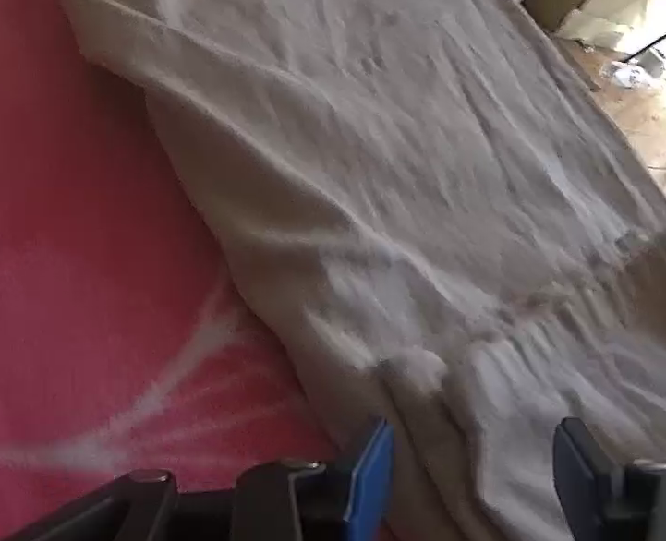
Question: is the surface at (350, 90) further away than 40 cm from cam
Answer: No.

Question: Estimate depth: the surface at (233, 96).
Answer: About 20.9 cm.

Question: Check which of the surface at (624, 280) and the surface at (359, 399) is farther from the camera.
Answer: The surface at (624, 280).

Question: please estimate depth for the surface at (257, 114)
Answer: About 21.1 cm.

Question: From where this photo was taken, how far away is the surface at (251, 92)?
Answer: About 21.1 cm.

